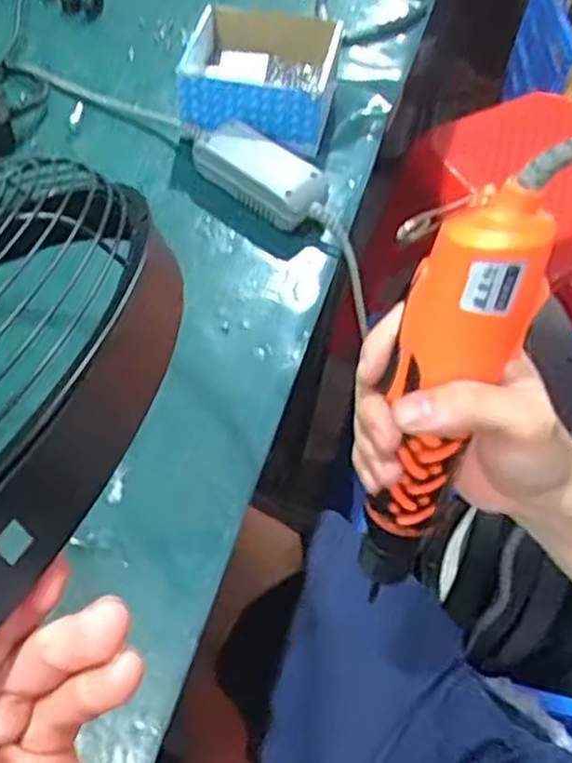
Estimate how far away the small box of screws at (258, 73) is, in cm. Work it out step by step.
Endpoints: (181, 56), (332, 97)
Actual span: about 14.9 cm
Apparent span = sqrt((332 - 181)^2 + (97 - 56)^2) = 156 px
Focal length: about 730 px
Distance from the camera = focal length * actual span / apparent span = 730 * 14.9 / 156 = 69.7 cm
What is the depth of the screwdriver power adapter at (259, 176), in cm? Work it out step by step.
Endpoints: (203, 132), (321, 210)
Actual span: about 12.5 cm
Apparent span = sqrt((321 - 203)^2 + (210 - 132)^2) = 141 px
Distance from the camera = focal length * actual span / apparent span = 730 * 12.5 / 141 = 64.7 cm
